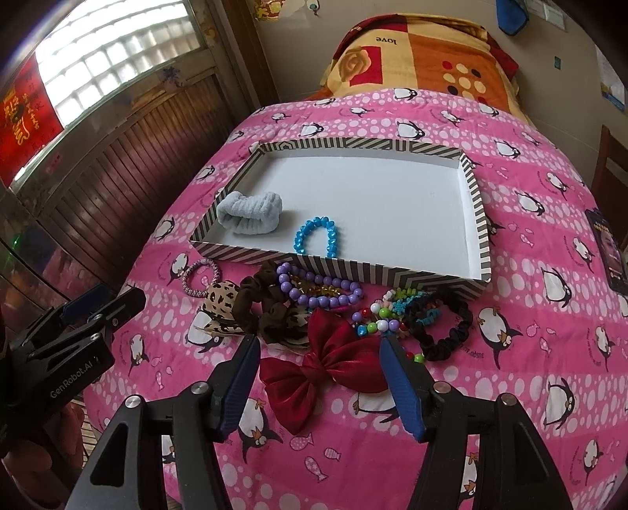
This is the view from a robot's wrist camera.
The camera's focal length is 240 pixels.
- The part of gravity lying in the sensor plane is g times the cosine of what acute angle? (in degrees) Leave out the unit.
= 52
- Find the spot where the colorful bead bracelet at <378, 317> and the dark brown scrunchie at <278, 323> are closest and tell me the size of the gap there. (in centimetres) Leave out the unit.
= 4.1
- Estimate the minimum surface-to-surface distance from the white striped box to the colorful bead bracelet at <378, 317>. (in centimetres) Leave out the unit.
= 1.7
